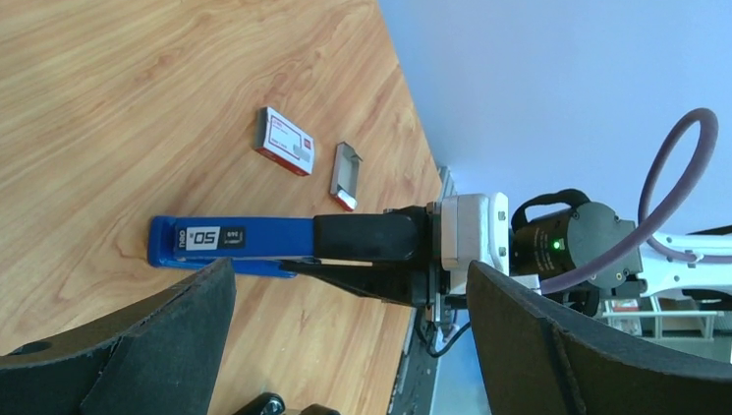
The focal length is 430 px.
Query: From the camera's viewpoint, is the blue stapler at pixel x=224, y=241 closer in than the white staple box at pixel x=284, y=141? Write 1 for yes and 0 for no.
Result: 1
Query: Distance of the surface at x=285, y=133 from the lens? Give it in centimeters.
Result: Around 38.1 cm.
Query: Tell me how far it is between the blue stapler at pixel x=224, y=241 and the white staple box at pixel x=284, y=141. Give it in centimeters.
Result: My estimate is 14.5 cm.
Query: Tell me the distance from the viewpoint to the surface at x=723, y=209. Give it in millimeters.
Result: About 802 mm from the camera.
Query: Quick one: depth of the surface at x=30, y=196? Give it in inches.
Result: Its depth is about 7.9 in.
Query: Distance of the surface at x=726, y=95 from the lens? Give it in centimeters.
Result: Roughly 68.6 cm.
